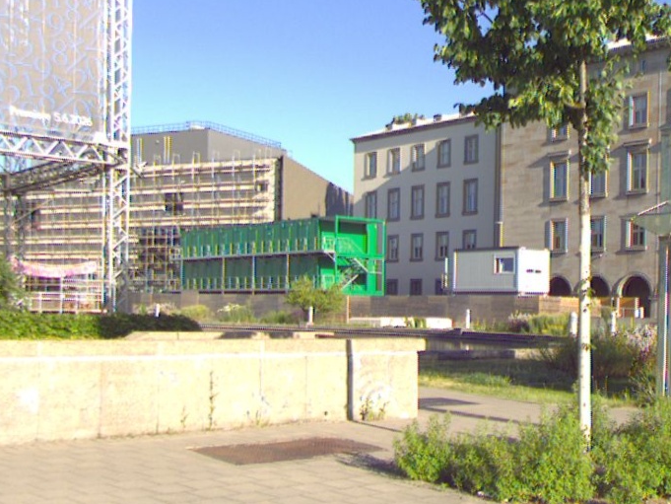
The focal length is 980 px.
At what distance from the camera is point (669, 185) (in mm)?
14931

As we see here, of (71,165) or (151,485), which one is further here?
(71,165)

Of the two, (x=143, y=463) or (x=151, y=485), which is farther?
(x=143, y=463)

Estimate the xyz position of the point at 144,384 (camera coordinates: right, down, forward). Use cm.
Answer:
(-188, 127, 984)

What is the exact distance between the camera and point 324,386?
36.9 feet

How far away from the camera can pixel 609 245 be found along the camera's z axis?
69.7m

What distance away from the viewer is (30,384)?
917cm

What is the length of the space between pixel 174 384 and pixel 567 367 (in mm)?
10869

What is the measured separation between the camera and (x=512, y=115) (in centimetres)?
846

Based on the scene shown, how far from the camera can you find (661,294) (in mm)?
14781

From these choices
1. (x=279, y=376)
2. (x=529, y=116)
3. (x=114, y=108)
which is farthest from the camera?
(x=114, y=108)

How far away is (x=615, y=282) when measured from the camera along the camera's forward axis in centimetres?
6903

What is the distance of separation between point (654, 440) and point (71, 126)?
1176 cm

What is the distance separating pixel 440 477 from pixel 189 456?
221 cm

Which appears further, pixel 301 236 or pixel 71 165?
pixel 301 236

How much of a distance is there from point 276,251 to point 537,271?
966 inches

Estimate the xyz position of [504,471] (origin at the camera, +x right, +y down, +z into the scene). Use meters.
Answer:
(1.27, 1.58, 7.14)

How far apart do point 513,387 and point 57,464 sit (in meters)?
9.80

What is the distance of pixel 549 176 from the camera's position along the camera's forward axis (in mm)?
74526

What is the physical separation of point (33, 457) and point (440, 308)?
2281 inches

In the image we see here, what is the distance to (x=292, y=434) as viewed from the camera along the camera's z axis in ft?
32.2

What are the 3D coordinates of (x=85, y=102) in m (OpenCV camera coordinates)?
(-4.06, -2.33, 16.61)

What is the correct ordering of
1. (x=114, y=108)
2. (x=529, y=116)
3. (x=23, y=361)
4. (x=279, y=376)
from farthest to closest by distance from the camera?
1. (x=114, y=108)
2. (x=279, y=376)
3. (x=23, y=361)
4. (x=529, y=116)
